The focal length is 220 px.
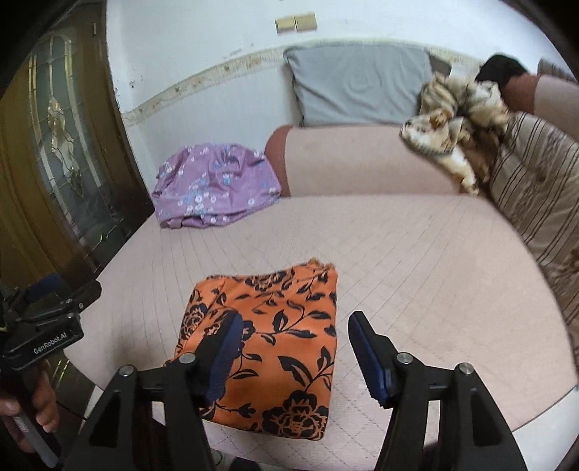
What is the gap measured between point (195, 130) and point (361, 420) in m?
1.288

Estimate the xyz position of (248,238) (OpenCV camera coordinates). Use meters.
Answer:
(-0.119, -0.041, 0.583)

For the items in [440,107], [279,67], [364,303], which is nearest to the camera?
[364,303]

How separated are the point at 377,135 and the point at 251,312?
0.703m

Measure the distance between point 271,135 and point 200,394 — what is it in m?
0.943

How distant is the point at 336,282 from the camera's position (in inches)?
15.07

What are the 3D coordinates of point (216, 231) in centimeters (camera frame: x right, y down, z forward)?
(-23.0, -6.8, 64.0)

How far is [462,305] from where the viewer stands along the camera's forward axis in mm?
314

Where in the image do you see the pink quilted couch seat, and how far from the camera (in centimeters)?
(416,254), 44.1 centimeters

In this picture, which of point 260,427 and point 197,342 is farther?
point 197,342

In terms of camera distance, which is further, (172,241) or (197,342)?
(172,241)

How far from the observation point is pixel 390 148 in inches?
25.15

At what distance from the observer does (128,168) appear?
98.0 centimetres

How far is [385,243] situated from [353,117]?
1.758ft

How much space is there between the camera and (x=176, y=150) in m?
1.050

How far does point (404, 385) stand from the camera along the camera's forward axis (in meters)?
0.061

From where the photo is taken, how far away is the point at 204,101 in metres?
0.851

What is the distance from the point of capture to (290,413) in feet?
0.654
